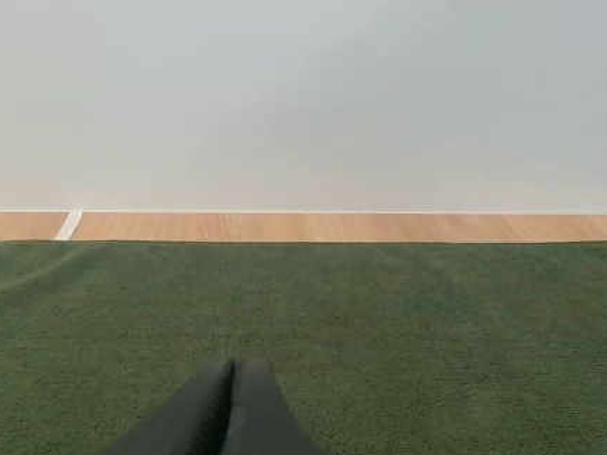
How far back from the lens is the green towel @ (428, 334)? 0.353 meters
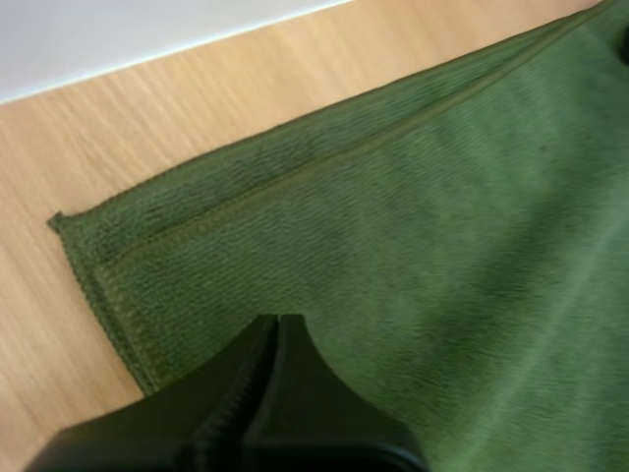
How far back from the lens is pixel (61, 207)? 0.122 meters
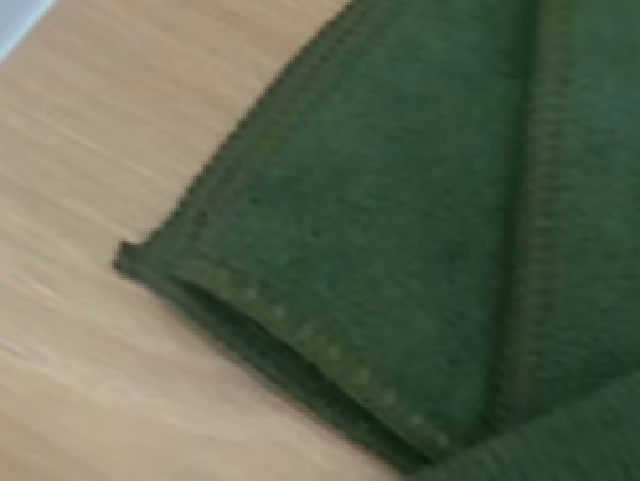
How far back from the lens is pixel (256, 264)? 0.178 meters
